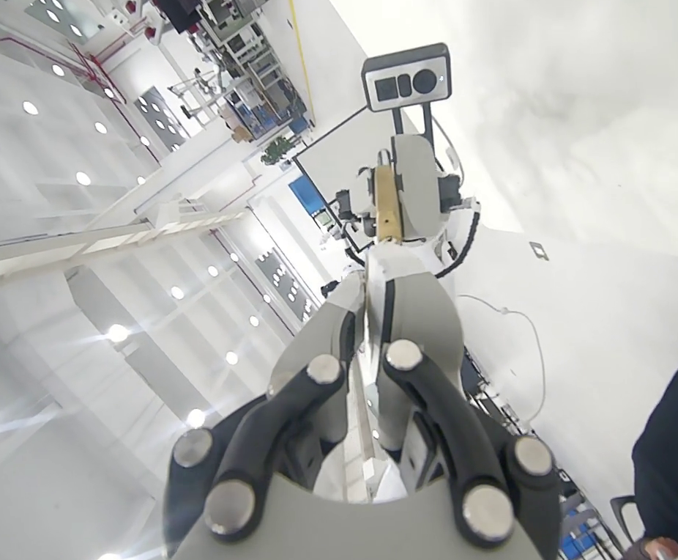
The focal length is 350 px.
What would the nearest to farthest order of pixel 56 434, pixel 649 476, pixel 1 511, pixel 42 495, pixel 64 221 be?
pixel 649 476, pixel 1 511, pixel 42 495, pixel 56 434, pixel 64 221

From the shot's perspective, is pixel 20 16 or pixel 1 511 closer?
pixel 1 511

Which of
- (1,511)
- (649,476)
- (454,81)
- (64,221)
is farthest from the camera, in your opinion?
(64,221)

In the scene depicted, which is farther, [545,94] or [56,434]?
[56,434]

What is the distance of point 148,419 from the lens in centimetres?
385.2

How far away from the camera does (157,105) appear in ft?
19.193

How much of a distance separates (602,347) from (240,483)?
2.495 m

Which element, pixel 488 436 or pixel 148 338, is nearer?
pixel 488 436

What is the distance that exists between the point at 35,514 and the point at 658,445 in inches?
162.23

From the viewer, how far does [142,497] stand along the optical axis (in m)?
3.494

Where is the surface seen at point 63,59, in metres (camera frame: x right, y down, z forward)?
(-4.206, -3.366, 5.001)

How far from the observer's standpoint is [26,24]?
444.4 cm

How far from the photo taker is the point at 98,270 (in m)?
4.135

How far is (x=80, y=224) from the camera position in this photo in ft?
13.249

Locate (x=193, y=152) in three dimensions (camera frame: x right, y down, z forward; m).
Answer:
(-2.086, -1.879, 5.027)

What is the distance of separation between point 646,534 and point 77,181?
5.707m

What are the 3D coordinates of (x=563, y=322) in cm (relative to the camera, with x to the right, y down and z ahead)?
(151.5, 27.9, 230.4)

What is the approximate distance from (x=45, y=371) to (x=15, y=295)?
787 millimetres

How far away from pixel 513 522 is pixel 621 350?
2312 mm

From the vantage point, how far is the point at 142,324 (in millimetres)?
4225

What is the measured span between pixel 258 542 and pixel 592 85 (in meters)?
0.313

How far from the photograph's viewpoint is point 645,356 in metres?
1.618

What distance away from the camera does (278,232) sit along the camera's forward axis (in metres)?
6.321
